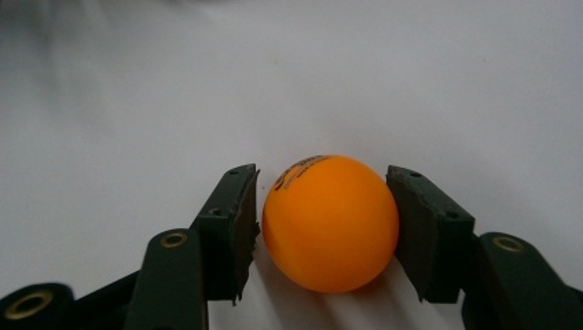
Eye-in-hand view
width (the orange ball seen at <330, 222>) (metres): 0.033
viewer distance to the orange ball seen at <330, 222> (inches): 2.5
